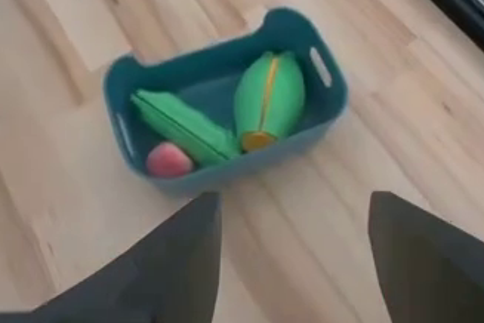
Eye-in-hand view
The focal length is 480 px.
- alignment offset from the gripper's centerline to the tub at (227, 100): left by 34 millimetres; down by 61 millimetres
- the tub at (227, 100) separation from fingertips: 281 millimetres
